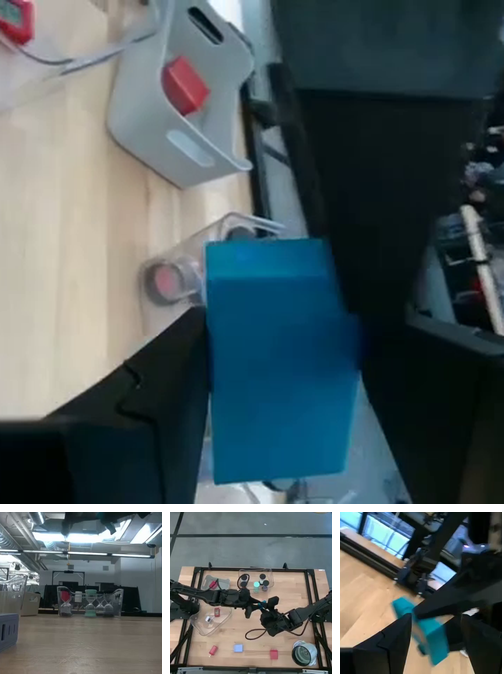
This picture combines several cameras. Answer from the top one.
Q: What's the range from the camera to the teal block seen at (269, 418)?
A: 104 mm
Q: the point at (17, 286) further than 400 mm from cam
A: no
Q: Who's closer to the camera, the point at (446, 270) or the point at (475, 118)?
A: the point at (475, 118)
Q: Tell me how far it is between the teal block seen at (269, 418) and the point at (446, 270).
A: 3151 mm
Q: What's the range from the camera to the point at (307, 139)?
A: 73 mm
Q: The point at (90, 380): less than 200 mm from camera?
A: no
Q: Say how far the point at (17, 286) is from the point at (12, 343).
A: 41 mm
